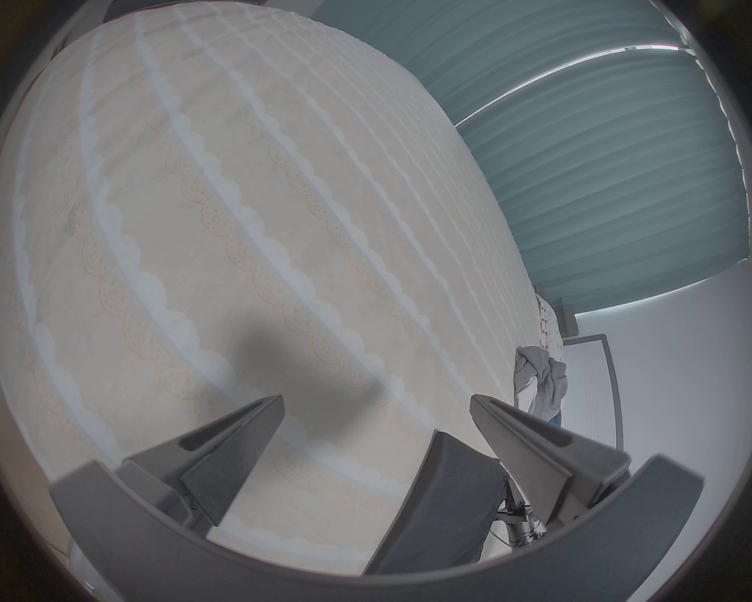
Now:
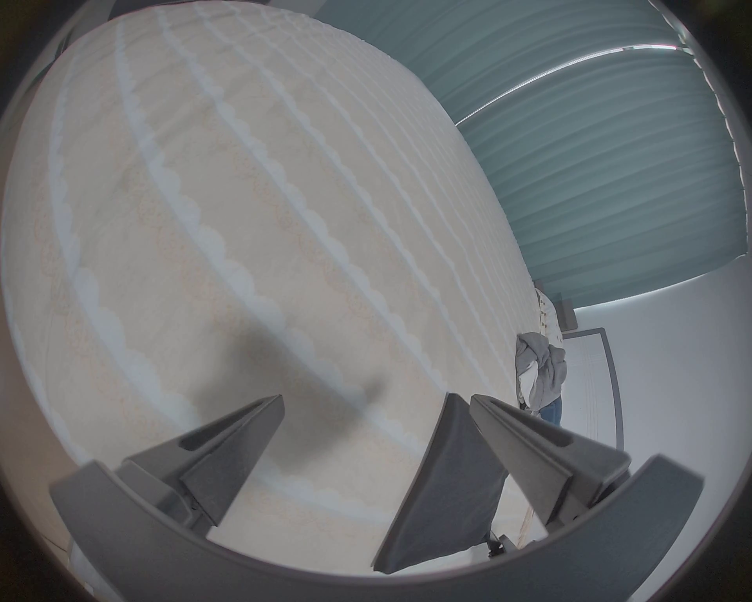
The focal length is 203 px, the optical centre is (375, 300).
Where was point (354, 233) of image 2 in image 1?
[324, 261]
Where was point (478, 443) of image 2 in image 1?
[467, 476]
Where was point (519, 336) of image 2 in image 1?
[519, 351]
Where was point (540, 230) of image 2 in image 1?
[541, 234]
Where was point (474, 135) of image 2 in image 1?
[474, 136]
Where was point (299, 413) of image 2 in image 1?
[258, 472]
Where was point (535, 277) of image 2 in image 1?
[536, 282]
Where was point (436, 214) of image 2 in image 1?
[430, 227]
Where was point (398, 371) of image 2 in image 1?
[375, 417]
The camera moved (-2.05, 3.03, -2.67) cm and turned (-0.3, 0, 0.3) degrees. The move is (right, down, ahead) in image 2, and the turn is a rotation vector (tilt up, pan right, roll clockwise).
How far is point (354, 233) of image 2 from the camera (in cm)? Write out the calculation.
Match in image 1: (324, 261)
Lens distortion: small
With the camera's turn undone = (324, 261) rotated by (0.3, 0, -0.3) degrees = (324, 260)
Parallax in x = 324 - 354 = -30 px
Pixels from centre = 324 - 375 = -51 px
Depth = (focal length · move right - pixels from centre · move ahead) / parallax = (203 · (-2.05) - (-51) · (-2.67)) / (-30) = (-416.15 - 136.17) / (-30) = -552.32 / (-30) = 18.4 cm
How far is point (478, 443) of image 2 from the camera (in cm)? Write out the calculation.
Match in image 1: (467, 476)
Lens distortion: too large to triangulate
Depth by eye ≈ 22.6 cm
